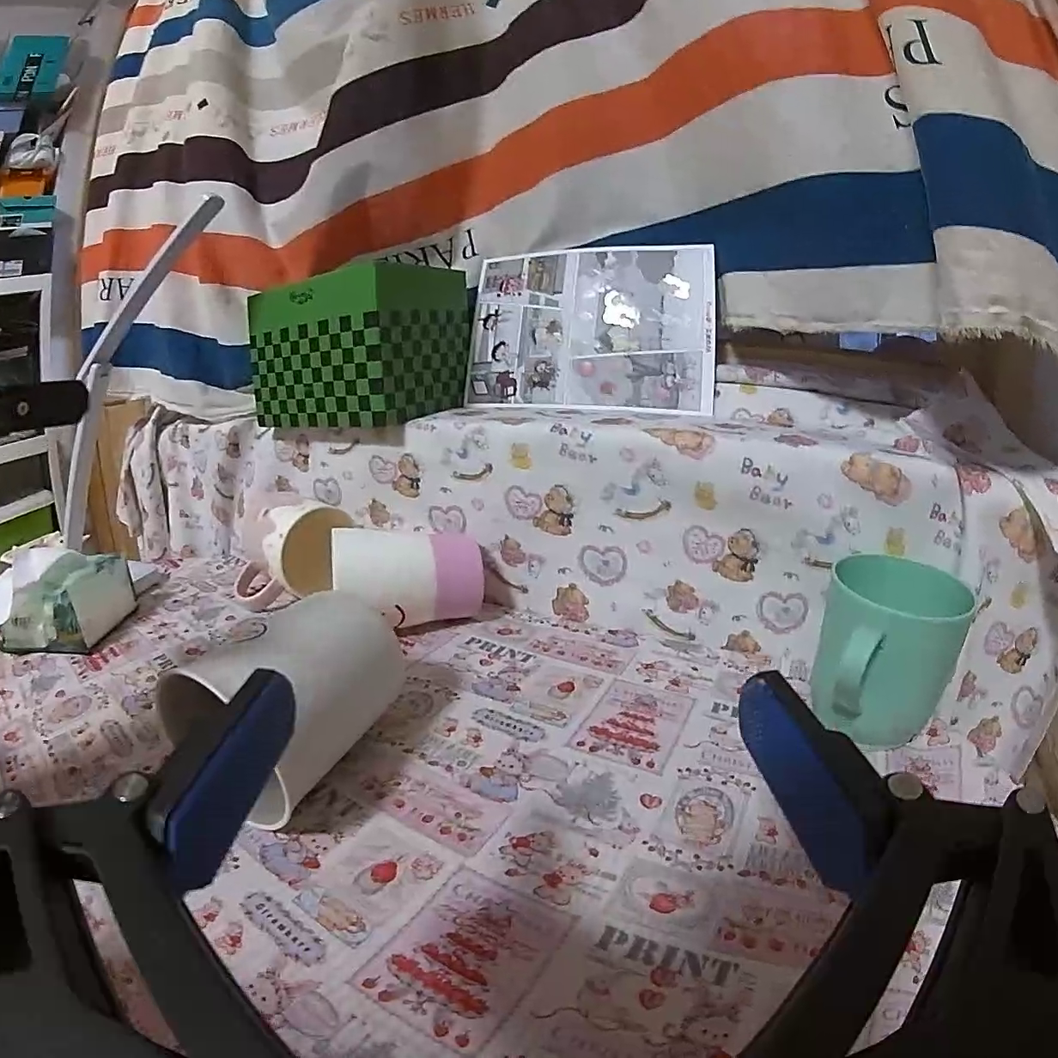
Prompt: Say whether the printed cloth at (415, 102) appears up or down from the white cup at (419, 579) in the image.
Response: up

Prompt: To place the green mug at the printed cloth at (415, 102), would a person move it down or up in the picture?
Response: up

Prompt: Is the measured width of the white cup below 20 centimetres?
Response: yep

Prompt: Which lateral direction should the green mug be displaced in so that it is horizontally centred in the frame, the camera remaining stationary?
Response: left

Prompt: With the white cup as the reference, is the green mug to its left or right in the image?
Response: right

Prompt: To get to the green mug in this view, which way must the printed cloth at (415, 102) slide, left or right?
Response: right

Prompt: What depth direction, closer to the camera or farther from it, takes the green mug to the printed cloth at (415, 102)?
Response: farther

